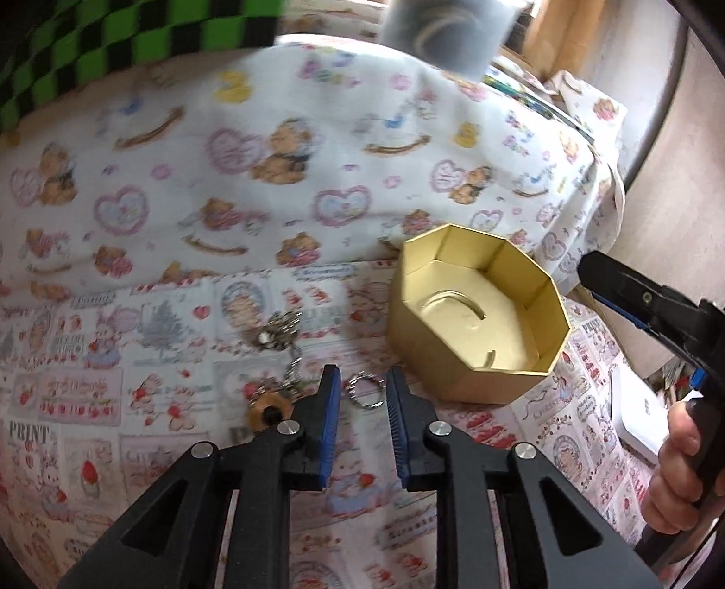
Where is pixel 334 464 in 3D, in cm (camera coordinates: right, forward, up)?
(-1.3, 11.9, -8.1)

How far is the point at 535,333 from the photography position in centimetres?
19.0

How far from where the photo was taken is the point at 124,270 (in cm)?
13.7

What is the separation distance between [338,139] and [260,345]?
0.119m

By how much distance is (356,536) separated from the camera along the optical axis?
9.6cm

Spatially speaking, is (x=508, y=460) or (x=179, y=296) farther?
(x=179, y=296)

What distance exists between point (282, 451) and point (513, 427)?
5.90 inches

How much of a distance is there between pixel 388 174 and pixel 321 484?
157 millimetres

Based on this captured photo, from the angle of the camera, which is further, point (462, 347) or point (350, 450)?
point (462, 347)

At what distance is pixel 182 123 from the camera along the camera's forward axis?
9.2 centimetres

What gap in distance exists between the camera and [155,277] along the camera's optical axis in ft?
0.504

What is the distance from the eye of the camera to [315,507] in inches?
4.06

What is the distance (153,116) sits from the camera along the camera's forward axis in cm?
8.2

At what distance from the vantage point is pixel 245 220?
15.0 centimetres

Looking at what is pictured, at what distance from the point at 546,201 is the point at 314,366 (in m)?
0.239

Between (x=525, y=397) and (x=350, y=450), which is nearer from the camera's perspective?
(x=350, y=450)

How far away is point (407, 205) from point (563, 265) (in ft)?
0.993

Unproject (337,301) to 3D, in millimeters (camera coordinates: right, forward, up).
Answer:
(-16, 182, -5)

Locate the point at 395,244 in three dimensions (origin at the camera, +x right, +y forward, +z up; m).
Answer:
(0.025, 0.212, 0.037)

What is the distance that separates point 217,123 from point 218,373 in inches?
4.95

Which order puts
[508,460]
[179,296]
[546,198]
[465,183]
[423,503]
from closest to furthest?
[508,460]
[423,503]
[179,296]
[465,183]
[546,198]

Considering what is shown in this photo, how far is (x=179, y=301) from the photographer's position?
0.501 feet

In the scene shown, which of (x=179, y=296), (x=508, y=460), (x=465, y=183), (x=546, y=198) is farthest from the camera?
(x=546, y=198)
